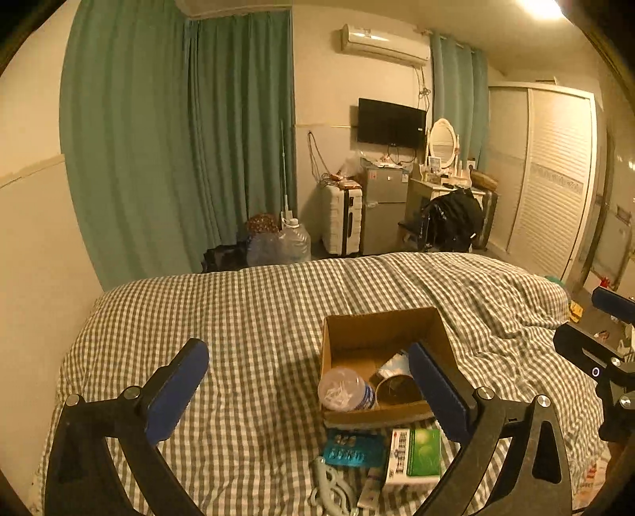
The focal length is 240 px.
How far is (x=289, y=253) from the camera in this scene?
5.777 feet

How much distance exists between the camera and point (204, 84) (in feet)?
5.131

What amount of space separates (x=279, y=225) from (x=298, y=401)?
2.000 meters

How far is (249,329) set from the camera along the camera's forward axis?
0.552 m

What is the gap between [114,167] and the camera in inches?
29.29

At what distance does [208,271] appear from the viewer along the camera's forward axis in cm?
195.7

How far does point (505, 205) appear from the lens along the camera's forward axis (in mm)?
1983

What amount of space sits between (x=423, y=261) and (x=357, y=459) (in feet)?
2.036

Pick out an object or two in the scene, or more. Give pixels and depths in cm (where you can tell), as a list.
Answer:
- white packet (394, 364): 42.2 cm
- bed (238, 310): 59.9 cm
- open cardboard box (378, 329): 45.2 cm
- blue blister pack (349, 448): 32.4 cm
- blue label (368, 397): 31.2 cm
- small tube (370, 490)

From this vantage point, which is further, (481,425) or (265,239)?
(265,239)

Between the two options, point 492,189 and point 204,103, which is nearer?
point 204,103

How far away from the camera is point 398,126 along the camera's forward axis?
1920 millimetres

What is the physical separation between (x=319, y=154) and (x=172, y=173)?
1285 mm

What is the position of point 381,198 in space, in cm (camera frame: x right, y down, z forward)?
(62.1, -61.9, 193.8)

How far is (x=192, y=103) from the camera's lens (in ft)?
5.203

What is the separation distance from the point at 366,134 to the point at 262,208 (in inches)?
49.14

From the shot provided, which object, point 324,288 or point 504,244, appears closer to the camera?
point 324,288

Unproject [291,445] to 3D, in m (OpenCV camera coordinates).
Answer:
(-0.028, 0.289, 0.330)
